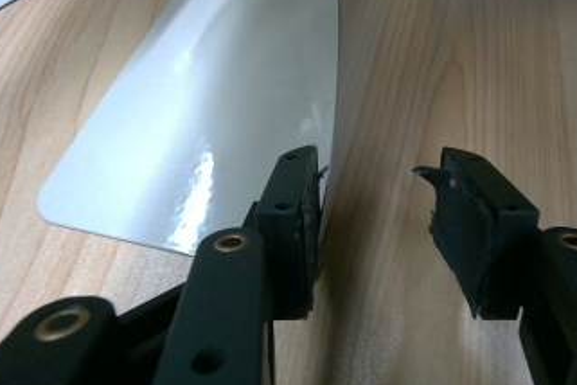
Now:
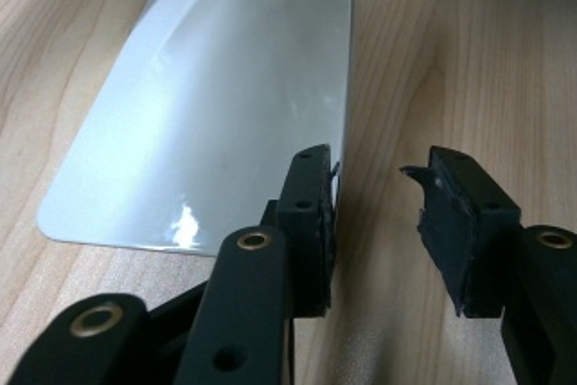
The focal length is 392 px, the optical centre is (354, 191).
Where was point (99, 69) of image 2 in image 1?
[115, 77]
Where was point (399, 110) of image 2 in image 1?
[421, 107]
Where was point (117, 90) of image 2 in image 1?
[135, 98]
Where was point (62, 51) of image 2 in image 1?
[75, 61]
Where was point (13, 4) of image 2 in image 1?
[22, 15]
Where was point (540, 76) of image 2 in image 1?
[558, 66]
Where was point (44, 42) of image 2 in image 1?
[56, 52]
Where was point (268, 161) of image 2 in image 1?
hidden
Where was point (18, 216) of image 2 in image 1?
[47, 230]
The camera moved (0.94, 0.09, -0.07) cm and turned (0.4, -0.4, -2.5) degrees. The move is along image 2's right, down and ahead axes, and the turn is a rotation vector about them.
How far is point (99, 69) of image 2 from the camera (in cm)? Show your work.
Same point in image 1: (115, 77)
Lens distortion: small
Without the rotation = (115, 77) rotated by (-0.4, 0.4, 2.5) degrees = (124, 70)
Shift in x = 124 - 99 = 25 px
Pixels from centre = 124 - 354 = -230 px
Depth = (focal length · move right - pixels from centre · move ahead) / shift = (392 · 0.94 - (-230) · (-0.07)) / 25 = (368.48 - 16.1) / 25 = 352.38 / 25 = 14.1 cm
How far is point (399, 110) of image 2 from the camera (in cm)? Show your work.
Same point in image 1: (421, 107)
Lens distortion: small
Without the rotation = (421, 107) rotated by (-0.4, 0.4, 2.5) degrees = (427, 113)
Shift in x = 427 - 399 = 28 px
Pixels from centre = 427 - 354 = 73 px
Depth = (focal length · move right - pixels from centre · move ahead) / shift = (392 · 0.94 - 73 · (-0.07)) / 28 = (368.48 - (-5.11)) / 28 = 373.59 / 28 = 13.3 cm
